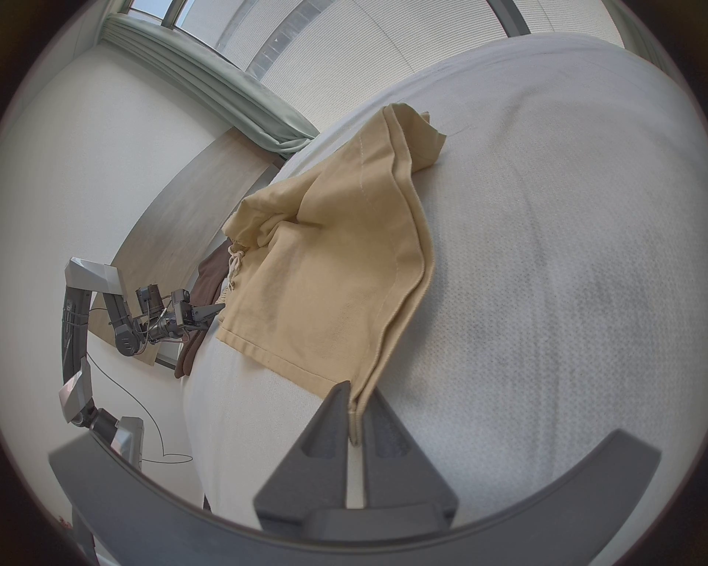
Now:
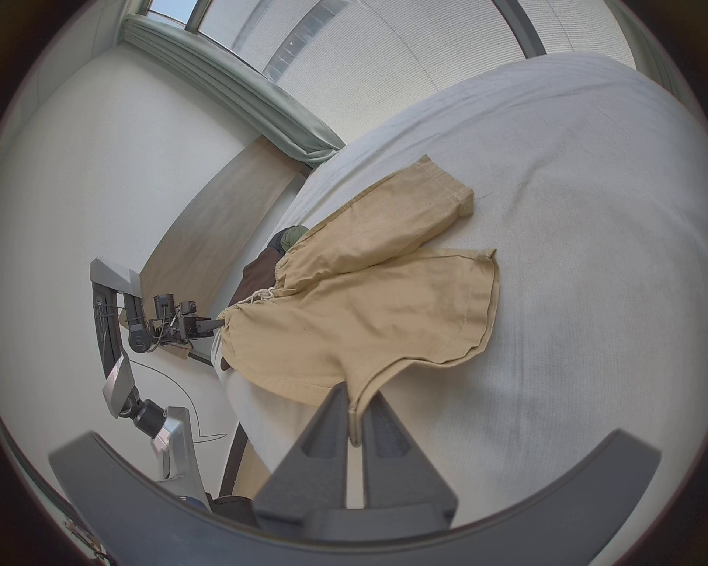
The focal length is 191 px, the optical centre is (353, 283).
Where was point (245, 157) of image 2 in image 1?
[215, 149]
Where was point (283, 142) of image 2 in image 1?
[255, 133]
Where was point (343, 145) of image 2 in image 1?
[317, 133]
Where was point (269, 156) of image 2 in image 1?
[240, 147]
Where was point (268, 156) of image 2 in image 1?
[240, 147]
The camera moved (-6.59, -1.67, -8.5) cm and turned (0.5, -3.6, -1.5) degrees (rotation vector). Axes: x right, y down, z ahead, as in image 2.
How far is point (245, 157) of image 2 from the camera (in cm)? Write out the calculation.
In image 1: (215, 149)
Lens distortion: too large to triangulate
Depth by eye ~ 99.7 cm
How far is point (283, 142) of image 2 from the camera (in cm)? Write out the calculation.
In image 1: (255, 133)
Lens distortion: too large to triangulate
Depth by eye ~ 107.0 cm
